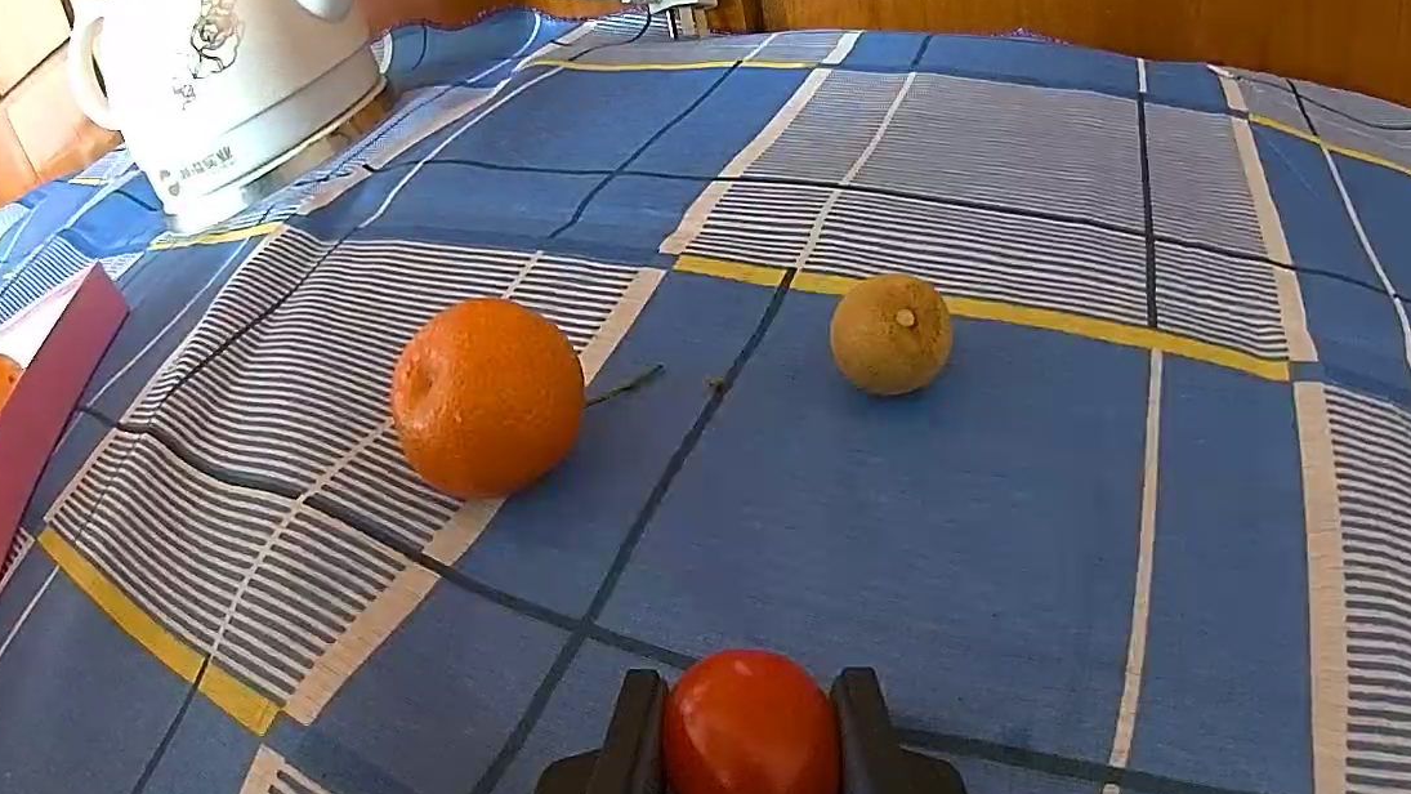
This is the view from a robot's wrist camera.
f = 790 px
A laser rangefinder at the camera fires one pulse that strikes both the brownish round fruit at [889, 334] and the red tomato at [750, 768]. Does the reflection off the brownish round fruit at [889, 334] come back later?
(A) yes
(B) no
(A) yes
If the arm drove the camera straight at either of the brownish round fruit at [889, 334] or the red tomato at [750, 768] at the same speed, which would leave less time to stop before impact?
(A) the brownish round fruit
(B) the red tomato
(B) the red tomato
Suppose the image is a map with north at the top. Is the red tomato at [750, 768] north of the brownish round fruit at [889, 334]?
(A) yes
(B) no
(B) no
